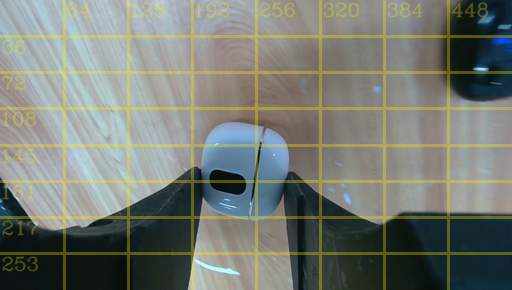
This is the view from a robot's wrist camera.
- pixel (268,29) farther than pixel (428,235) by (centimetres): 9.8
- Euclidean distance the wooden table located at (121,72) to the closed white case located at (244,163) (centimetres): 8.4
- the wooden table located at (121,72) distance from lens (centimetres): 13.9
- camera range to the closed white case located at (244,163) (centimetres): 12.7
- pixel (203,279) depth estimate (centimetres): 19.5
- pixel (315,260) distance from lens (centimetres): 6.8
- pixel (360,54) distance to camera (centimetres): 13.4
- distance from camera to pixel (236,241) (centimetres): 18.1
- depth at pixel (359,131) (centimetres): 14.9
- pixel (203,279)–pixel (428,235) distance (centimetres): 19.6
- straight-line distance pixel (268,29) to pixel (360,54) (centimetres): 4.9
